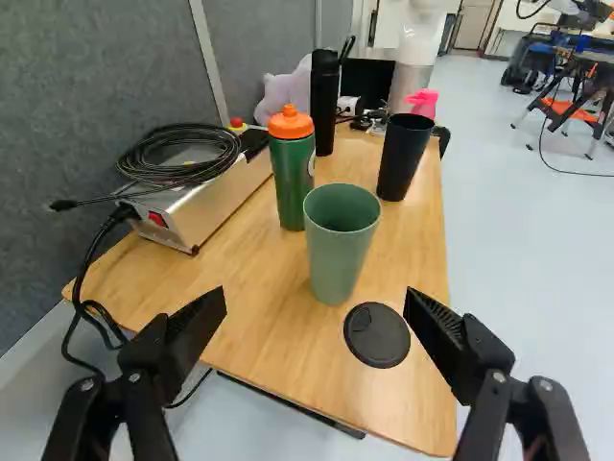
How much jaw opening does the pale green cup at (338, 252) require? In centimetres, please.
6.9 cm
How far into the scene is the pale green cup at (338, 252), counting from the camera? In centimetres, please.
24.8 cm
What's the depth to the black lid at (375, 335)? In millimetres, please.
317 mm
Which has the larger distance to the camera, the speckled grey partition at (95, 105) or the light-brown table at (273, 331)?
the speckled grey partition
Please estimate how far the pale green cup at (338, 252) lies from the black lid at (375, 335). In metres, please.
0.150 m
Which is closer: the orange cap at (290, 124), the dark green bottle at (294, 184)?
the orange cap
